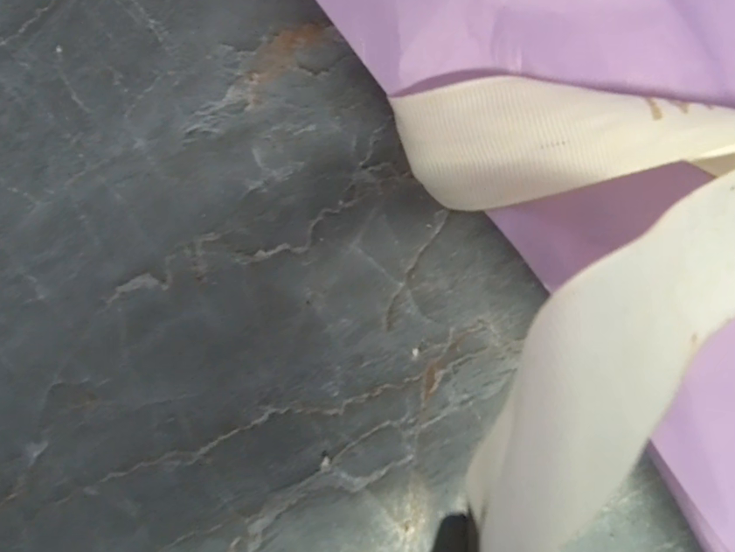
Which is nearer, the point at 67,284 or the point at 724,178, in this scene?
the point at 724,178

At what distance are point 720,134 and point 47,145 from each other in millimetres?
155

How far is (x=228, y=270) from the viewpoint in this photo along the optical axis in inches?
6.19

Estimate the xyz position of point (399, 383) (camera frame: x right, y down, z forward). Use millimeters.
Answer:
(10, 25, 157)

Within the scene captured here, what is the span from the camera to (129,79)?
0.155m

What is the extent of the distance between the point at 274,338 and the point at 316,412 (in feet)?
0.067

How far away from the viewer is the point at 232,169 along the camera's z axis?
0.155m

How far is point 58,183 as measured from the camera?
6.21 inches

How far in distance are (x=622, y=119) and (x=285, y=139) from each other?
0.084m

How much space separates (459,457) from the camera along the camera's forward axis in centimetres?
15.7

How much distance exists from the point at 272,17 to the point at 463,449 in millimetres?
115

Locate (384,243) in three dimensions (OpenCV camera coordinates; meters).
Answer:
(0.006, -0.008, 0.154)

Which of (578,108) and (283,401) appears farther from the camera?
(283,401)

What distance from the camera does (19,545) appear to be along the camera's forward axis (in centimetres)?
16.4

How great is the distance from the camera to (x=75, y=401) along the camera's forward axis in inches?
6.35

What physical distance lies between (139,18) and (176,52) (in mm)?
12

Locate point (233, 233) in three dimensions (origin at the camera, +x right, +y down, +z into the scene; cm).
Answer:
(-3.2, -1.1, 15.6)

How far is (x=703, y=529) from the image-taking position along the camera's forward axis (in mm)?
139

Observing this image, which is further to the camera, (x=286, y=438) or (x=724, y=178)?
(x=286, y=438)

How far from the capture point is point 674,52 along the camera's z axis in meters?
0.114

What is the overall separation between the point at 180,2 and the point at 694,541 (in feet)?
0.620
